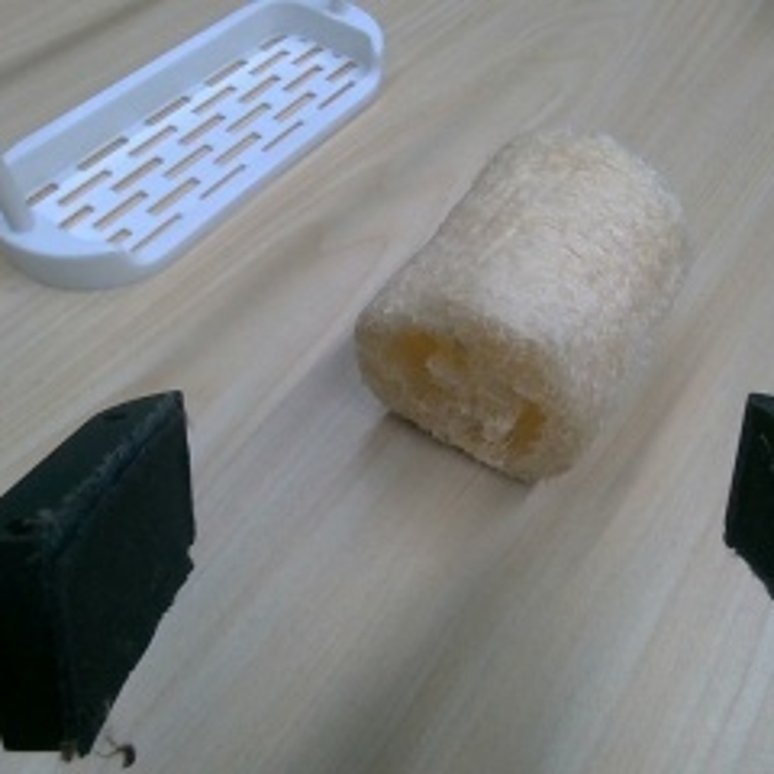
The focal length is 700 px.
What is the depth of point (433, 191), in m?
0.251
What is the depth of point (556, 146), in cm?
17.7
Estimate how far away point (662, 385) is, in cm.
20.9
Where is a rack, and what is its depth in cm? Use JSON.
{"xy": [185, 137], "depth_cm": 26.0}
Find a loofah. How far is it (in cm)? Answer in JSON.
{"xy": [530, 307], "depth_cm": 14.5}
